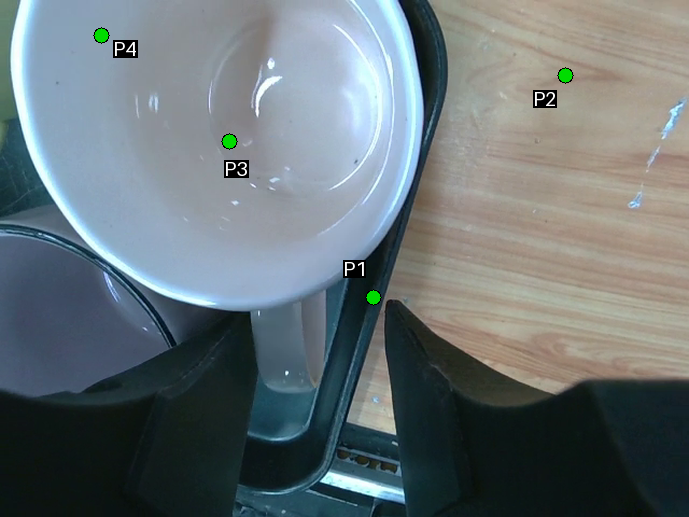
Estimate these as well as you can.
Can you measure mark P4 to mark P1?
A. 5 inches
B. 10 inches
A
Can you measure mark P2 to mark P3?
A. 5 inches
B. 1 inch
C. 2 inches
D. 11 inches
A
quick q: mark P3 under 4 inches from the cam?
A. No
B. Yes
A
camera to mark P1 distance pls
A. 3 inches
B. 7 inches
B
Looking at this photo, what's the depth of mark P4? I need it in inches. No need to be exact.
4 inches
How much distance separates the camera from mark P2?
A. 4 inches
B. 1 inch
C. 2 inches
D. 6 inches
D
